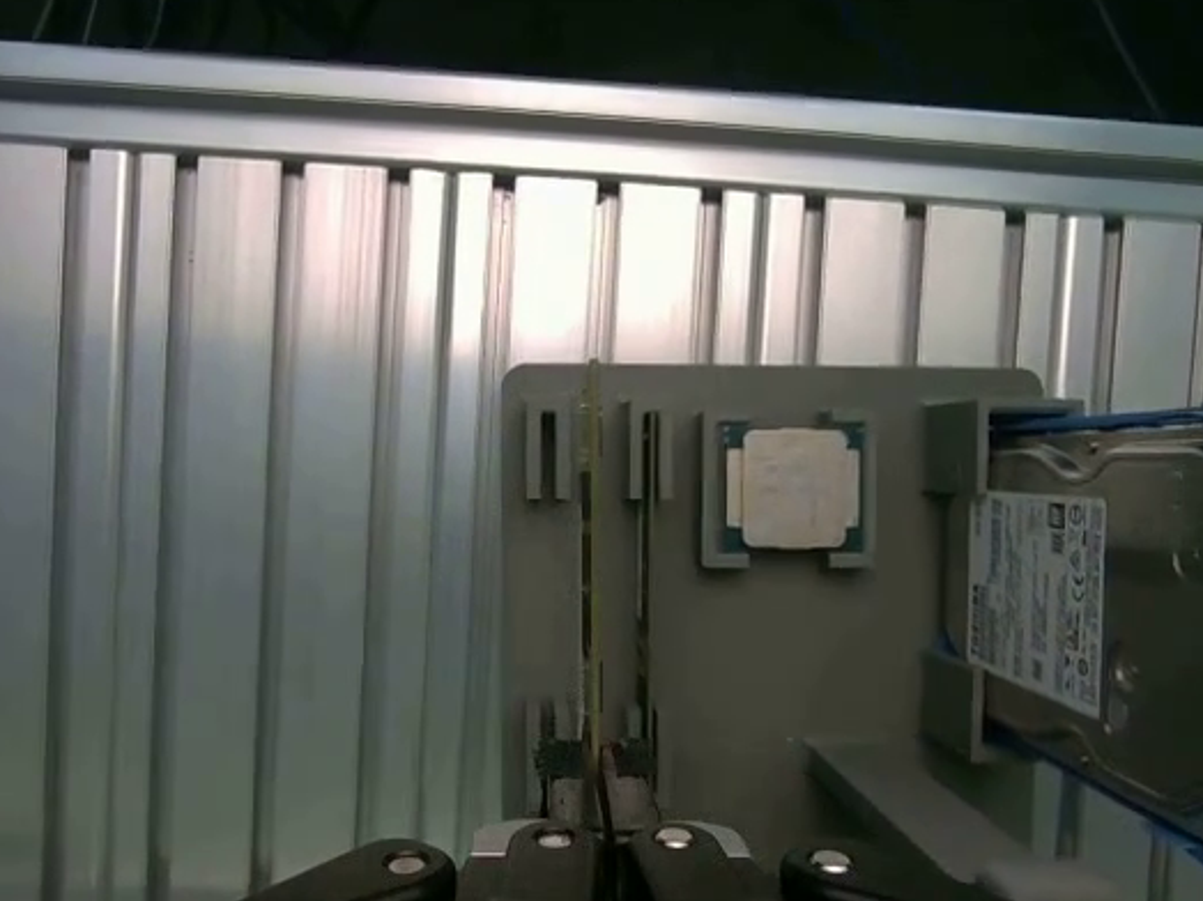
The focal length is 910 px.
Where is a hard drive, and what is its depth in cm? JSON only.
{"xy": [1112, 573], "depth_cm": 24.4}
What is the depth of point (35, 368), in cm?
33.9
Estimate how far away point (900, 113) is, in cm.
34.7
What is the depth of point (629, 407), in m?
0.337
